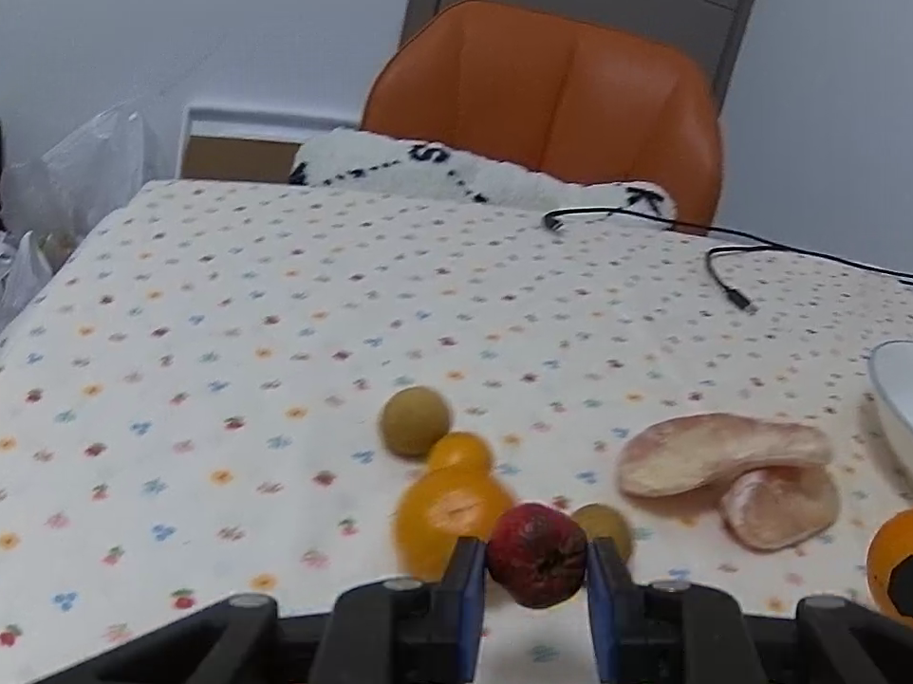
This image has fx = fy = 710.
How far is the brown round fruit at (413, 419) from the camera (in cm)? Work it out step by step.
Physical size ≈ 2.9 cm
Edges: (386, 449), (439, 393)
Apparent size = √((439 − 386)² + (449 − 393)²) = 77 px
Depth = focal length × physical size ÷ apparent size = 710 × 2.9 ÷ 77 = 26.7 cm
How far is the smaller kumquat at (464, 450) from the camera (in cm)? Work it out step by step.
Physical size ≈ 2.2 cm
Edges: (429, 449), (492, 452)
Apparent size = √((492 − 429)² + (452 − 449)²) = 63 px
Depth = focal length × physical size ÷ apparent size = 710 × 2.2 ÷ 63 = 24.8 cm
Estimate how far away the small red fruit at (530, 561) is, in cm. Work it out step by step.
Physical size ≈ 2.2 cm
Edges: (504, 589), (572, 519)
Apparent size = √((572 − 504)² + (589 − 519)²) = 98 px
Depth = focal length × physical size ÷ apparent size = 710 × 2.2 ÷ 98 = 15.9 cm
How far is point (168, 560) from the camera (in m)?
0.195
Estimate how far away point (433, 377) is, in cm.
32.3
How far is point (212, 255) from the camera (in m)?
0.375
